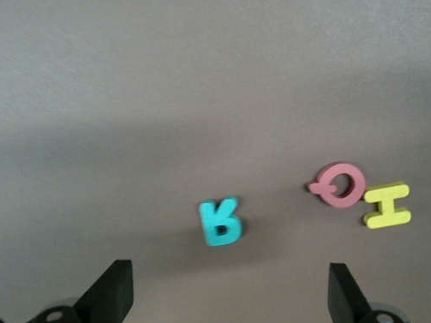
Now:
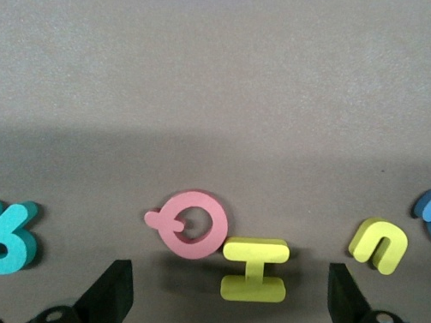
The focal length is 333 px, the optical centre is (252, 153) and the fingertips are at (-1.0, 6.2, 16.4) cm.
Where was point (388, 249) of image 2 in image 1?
out of view
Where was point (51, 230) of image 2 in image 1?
[249, 210]
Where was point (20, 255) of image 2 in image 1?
[236, 230]
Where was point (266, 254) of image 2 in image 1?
[393, 193]
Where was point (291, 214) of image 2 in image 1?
[404, 162]
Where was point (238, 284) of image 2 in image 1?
[378, 217]
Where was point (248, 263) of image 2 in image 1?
[383, 201]
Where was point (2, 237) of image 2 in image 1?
[221, 221]
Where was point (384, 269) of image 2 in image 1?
out of view
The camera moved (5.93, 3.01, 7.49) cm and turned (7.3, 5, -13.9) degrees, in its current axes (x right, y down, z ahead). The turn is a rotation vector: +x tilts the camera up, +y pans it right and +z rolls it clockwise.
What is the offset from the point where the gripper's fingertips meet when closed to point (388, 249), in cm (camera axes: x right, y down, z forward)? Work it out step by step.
Same point in image 1: out of view, so can't triangulate
Depth by eye ≈ 16.1 cm
Right of the camera = (x - centre x) * depth / focal length = (388 - 252) * 16.1 / 333 = 6.6 cm
Down from the camera = (y - centre y) * depth / focal length = (249 - 153) * 16.1 / 333 = 4.6 cm
From the fingertips = (right, down, depth) - fingertips = (6.6, 4.6, 16.1) - (-1.0, 6.2, 16.4) = (7.6, -1.6, -0.3) cm
Is that point where the fingertips would close? no
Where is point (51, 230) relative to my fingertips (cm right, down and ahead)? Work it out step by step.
Same point in image 1: (249, 210)
Lens distortion: small
With the camera's turn undone = (249, 210) rotated by (-7.3, -5, 13.9) degrees = (200, 249)
Disparity in x = 200 - 51 = 149 px
Pixels from centre = 200 - 252 = -52 px
Depth = (focal length * move right - pixels from centre * move ahead) / disparity = (333 * 5.93 - (-52) * 7.49) / 149 = (1974.69 - (-389.48)) / 149 = 2364.17 / 149 = 15.9 cm
Right of the camera = (x - centre x) * depth / focal length = (51 - 252) * 15.9 / 333 = -9.6 cm
Down from the camera = (y - centre y) * depth / focal length = (230 - 153) * 15.9 / 333 = 3.7 cm
From the fingertips = (right, down, depth) - fingertips = (-9.6, 3.7, 15.9) - (-1.0, 6.2, 16.4) = (-8.6, -2.5, -0.5) cm
Is that point where the fingertips would close? no
